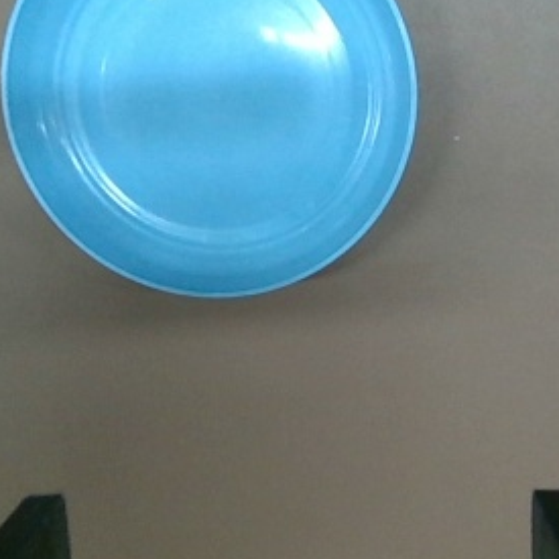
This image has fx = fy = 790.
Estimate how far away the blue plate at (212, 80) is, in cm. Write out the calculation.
True size: about 19.6 cm
Edge pixels: (3, 87), (415, 87)
Size in the image = 415 - 3 = 412 px
Distance from the camera = focal length * true size / size in the image = 790 * 19.6 / 412 = 37.6 cm
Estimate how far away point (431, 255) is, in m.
0.416
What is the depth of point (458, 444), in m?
0.440
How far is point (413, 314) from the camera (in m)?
0.423
